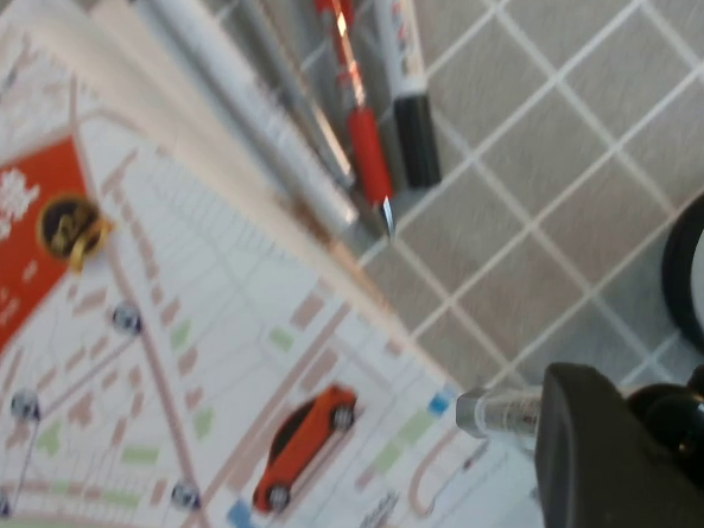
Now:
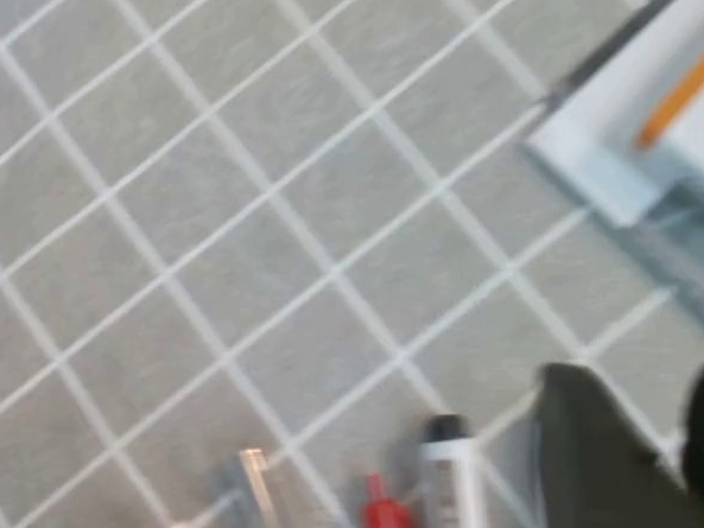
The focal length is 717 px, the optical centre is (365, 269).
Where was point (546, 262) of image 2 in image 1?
out of view
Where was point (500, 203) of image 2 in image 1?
out of view
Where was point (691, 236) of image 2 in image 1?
out of view
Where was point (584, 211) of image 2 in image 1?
out of view
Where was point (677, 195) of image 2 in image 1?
out of view
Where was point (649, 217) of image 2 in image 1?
out of view
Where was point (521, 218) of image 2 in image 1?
out of view
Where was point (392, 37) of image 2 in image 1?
out of view
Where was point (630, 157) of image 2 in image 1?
out of view
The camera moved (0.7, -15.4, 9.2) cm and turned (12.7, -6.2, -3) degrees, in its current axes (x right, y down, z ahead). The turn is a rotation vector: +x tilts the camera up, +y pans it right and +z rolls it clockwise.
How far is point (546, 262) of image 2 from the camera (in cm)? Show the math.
Same point in image 1: out of view, so can't triangulate
Depth by eye: about 24.9 cm
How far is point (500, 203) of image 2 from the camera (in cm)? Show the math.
Same point in image 1: out of view, so can't triangulate
Depth by eye: about 25.5 cm
